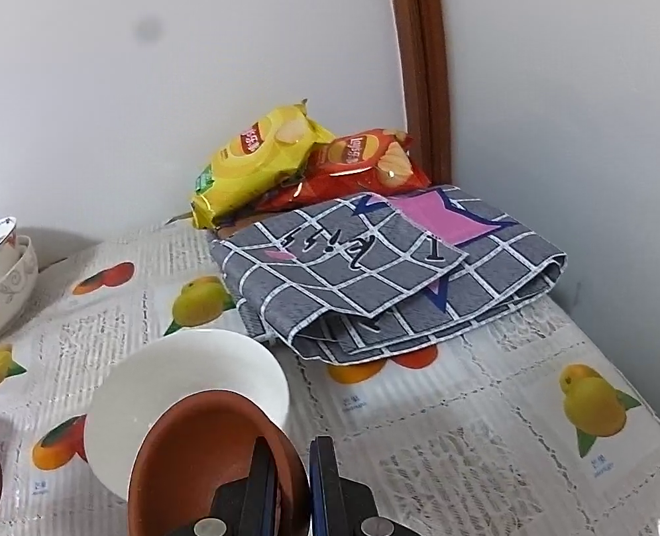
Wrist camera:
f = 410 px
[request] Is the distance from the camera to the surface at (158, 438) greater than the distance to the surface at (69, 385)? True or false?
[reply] false
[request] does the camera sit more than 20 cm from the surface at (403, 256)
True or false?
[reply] true
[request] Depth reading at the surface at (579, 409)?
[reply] 22.4 cm
